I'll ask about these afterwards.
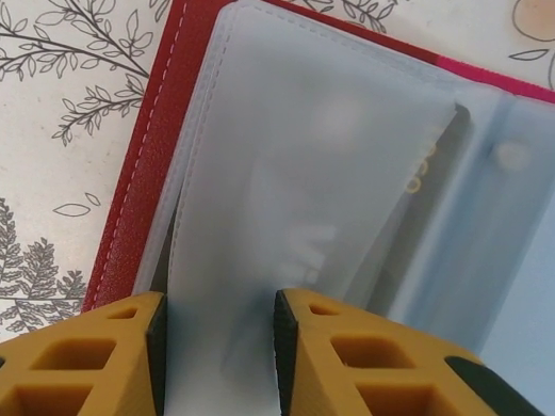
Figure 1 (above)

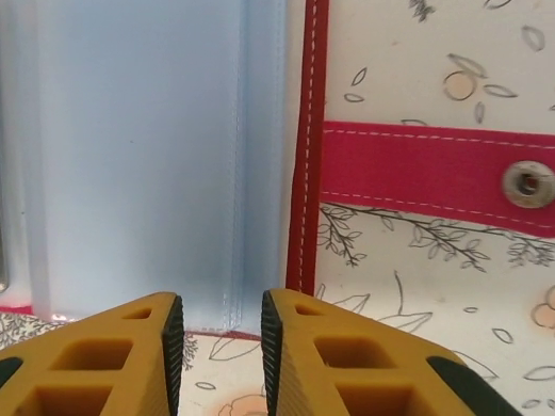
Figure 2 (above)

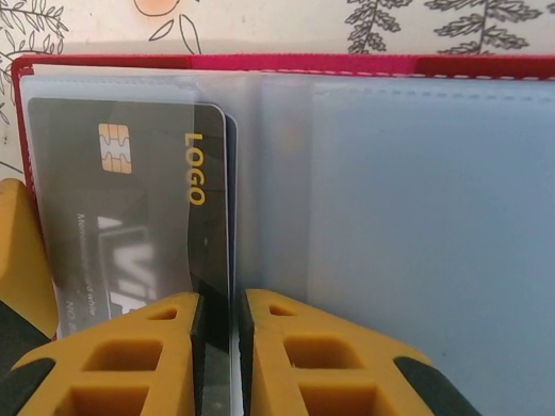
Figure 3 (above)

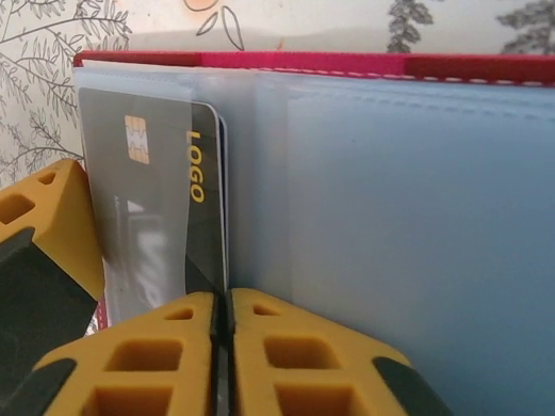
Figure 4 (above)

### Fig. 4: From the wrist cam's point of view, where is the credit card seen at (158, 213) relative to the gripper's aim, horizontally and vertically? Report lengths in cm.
Move 1.6 centimeters left and 1.2 centimeters up.

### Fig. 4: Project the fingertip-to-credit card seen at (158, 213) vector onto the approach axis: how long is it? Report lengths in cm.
About 2.1 centimeters.

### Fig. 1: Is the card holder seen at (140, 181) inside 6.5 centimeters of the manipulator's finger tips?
Yep.

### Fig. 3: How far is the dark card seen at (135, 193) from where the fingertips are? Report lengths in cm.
3.3 centimeters from the fingertips.

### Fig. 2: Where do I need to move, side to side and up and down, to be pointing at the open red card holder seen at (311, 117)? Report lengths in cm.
Just 2.3 centimeters right and 3.3 centimeters up.

